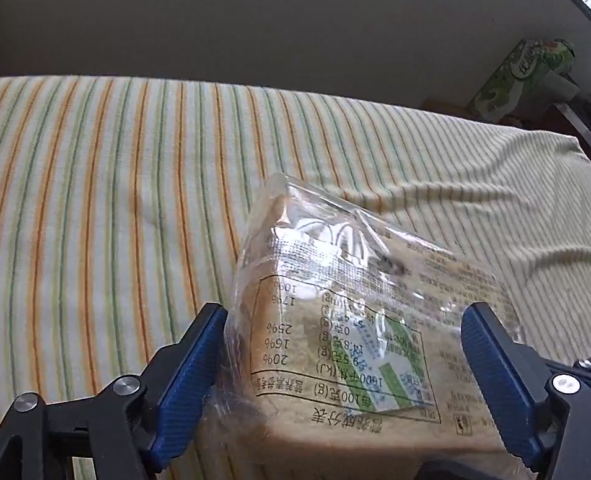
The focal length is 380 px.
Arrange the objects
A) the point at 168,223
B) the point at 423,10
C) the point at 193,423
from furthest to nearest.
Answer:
the point at 423,10 > the point at 168,223 > the point at 193,423

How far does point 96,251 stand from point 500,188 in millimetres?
242

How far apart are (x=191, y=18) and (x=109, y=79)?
0.439 m

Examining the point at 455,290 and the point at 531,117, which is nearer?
the point at 455,290

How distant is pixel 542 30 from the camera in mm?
656

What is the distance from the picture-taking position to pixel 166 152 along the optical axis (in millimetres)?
153

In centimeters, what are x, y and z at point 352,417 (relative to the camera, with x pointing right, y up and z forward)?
(1.3, -4.5, 8.8)

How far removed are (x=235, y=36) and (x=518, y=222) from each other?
1.732ft

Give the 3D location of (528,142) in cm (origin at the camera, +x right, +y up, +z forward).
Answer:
(21.8, 9.0, 30.2)

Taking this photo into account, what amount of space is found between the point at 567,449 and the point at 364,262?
7.8 cm

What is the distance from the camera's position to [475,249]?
7.67 inches

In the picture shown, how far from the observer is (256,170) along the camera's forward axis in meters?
0.166

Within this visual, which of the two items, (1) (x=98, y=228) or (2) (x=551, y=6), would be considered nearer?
(1) (x=98, y=228)

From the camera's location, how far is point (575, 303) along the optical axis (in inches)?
8.10

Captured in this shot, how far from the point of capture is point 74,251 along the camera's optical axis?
11.8cm

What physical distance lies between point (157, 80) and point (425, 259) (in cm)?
15.4

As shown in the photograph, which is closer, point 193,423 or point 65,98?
point 193,423

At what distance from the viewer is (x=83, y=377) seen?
0.099m

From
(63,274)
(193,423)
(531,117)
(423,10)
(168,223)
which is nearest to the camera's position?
(193,423)

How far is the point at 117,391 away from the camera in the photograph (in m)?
0.075

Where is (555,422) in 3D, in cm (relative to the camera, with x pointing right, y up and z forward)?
(5.3, -4.0, 6.0)

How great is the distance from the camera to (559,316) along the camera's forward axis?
0.193 metres

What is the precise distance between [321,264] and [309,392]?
0.119ft
